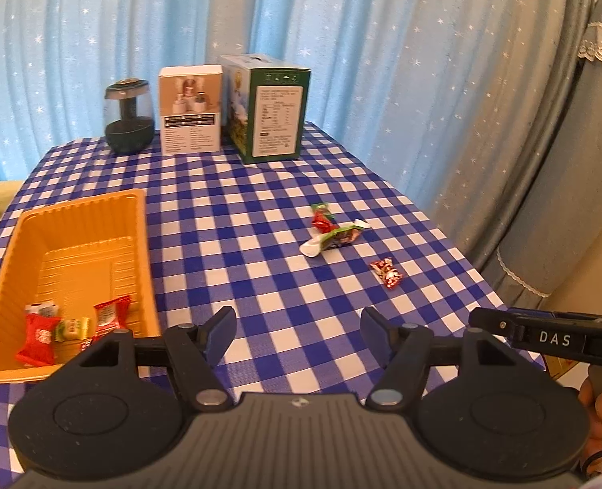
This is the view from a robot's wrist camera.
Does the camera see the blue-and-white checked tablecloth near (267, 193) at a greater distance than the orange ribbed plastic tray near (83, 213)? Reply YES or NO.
YES

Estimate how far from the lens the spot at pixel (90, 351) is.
7.1 centimetres

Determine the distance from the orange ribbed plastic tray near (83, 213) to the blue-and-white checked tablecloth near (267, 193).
31.6 centimetres

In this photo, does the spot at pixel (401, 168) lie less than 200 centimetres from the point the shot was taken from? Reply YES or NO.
YES

